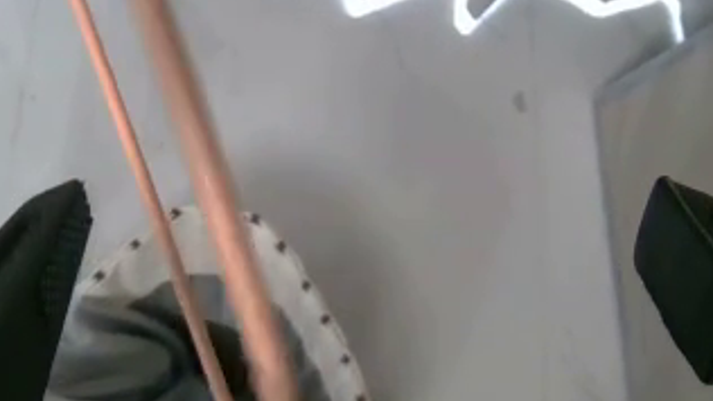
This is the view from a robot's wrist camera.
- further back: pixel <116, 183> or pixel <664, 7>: pixel <664, 7>
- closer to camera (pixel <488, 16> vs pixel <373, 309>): pixel <373, 309>
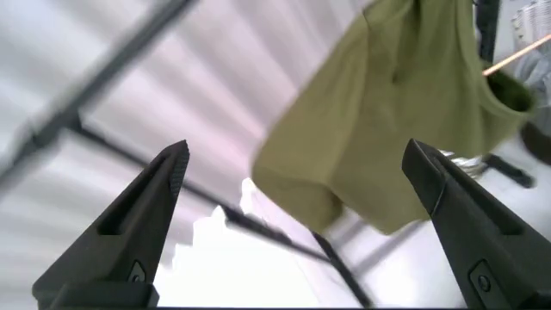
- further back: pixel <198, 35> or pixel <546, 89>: pixel <198, 35>
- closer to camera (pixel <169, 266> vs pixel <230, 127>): pixel <230, 127>
